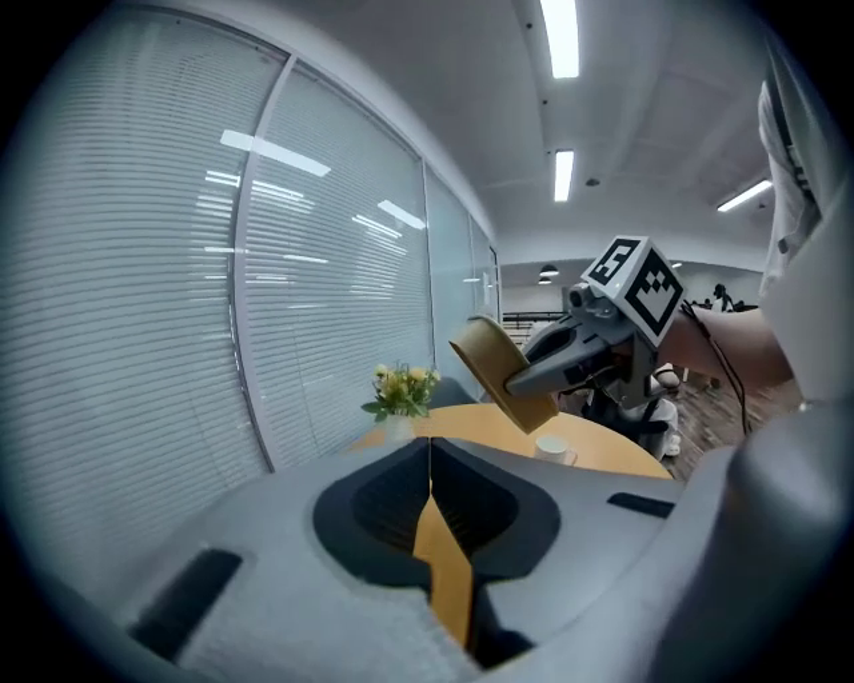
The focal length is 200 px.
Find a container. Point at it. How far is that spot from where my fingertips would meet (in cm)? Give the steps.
Where the fingertips would meet: pixel (441, 432), depth ~ 11.0 cm
Container: pixel (501, 368), depth ~ 19.1 cm
Ahead = object depth - fingertip depth = 19.1 - 11.0 = 8.1 cm
Right of the fingertips ~ 6.5 cm
Down from the fingertips ~ -2.5 cm
Straight-line distance = sqrt(ahead**2 + right**2 + down**2) = sqrt(8.1**2 + 6.5**2 + (-2.5)**2) = 10.7 cm
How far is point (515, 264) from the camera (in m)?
3.75
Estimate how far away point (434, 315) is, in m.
1.38
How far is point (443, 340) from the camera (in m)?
1.53
